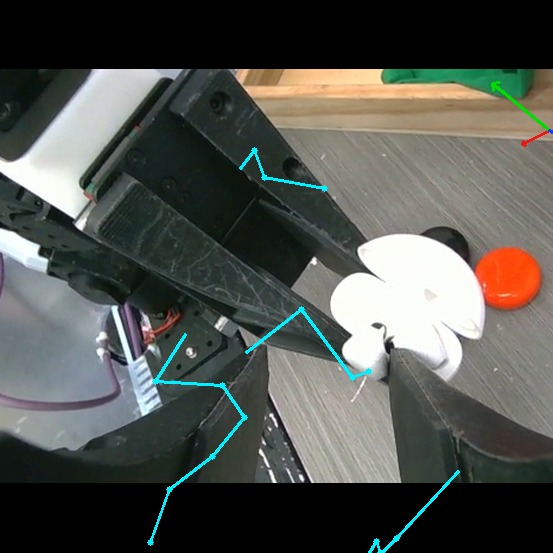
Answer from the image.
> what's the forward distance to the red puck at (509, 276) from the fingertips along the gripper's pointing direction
That'd be 0.158 meters.
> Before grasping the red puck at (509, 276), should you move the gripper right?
Yep.
